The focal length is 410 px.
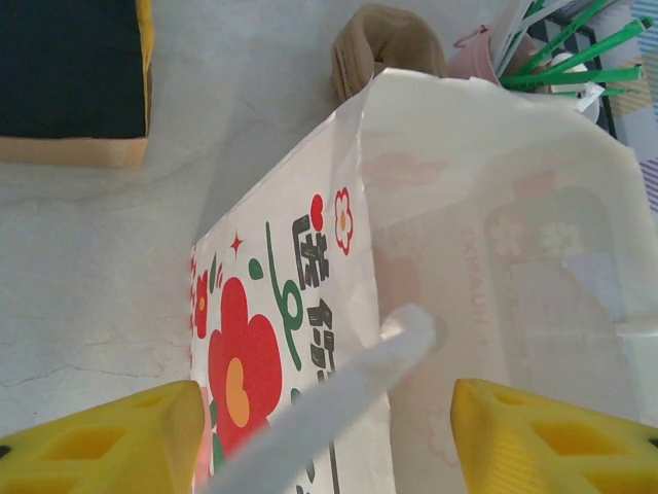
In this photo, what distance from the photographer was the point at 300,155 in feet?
0.47

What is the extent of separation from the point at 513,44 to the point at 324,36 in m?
0.19

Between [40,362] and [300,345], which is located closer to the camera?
[300,345]

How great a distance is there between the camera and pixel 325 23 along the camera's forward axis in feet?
1.44

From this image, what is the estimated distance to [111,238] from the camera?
0.30m

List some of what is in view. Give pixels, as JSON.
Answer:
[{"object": "white bag", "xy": [494, 258]}]

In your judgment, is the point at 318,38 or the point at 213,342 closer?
the point at 213,342

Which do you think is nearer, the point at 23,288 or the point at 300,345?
the point at 300,345

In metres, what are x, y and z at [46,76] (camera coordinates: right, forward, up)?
(-0.181, 0.261, 0.112)

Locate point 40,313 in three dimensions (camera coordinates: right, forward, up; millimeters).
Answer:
(-192, 272, -44)

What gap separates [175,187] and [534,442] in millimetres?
319

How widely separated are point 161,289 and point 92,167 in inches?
4.17

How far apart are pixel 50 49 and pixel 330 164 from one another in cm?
25.7

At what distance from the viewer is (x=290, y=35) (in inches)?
16.29

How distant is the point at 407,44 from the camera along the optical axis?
0.39 meters

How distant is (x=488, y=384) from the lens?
0.09m

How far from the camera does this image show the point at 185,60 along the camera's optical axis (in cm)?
35.4

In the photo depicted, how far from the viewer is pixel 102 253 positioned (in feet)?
0.97
